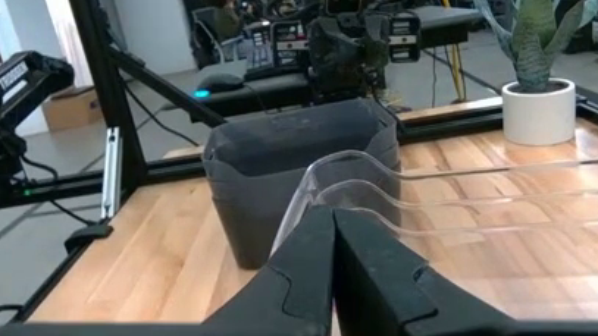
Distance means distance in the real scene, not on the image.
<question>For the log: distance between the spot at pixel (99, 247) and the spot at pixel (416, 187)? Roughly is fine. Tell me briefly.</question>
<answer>Estimated: 419 mm.</answer>
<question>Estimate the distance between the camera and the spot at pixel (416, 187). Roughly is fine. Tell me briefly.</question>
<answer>The spot at pixel (416, 187) sits about 625 mm away.</answer>
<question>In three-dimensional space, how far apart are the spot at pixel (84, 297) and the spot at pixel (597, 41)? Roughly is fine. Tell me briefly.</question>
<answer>Roughly 5094 mm in a straight line.</answer>
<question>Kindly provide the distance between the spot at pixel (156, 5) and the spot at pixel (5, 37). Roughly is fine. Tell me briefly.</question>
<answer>The distance is about 1564 mm.</answer>
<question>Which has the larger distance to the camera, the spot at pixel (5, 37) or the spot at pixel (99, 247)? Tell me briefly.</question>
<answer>The spot at pixel (5, 37) is further away.</answer>
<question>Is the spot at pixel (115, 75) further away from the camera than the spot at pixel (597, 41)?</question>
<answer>no</answer>
